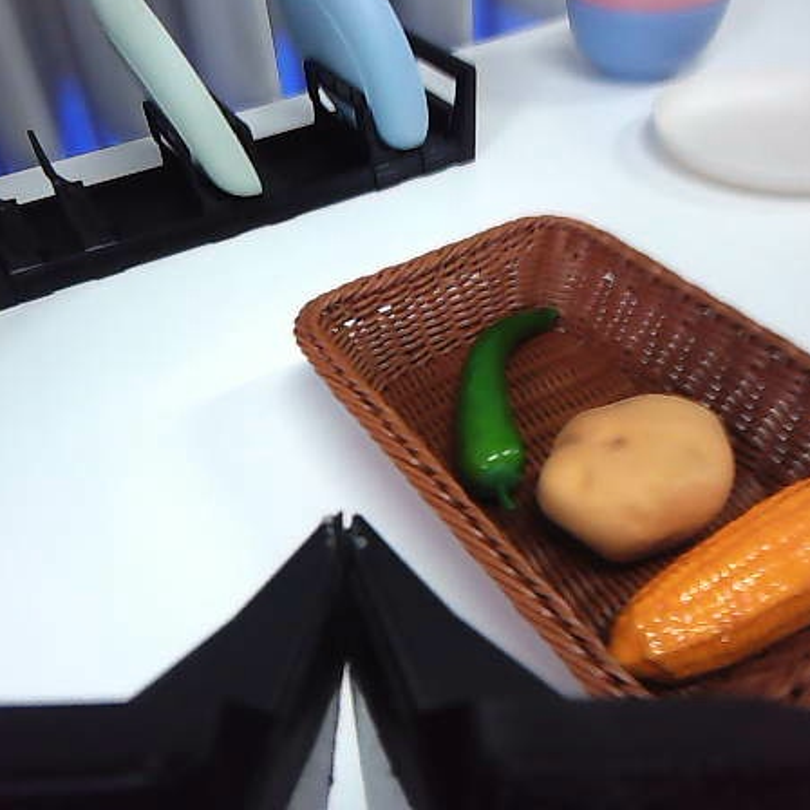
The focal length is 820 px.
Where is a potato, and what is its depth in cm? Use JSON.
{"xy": [639, 470], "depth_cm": 34.5}
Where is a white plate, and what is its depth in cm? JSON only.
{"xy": [140, 37], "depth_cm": 50.9}
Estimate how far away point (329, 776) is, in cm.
11.2
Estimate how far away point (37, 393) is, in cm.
50.5
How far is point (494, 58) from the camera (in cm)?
85.2
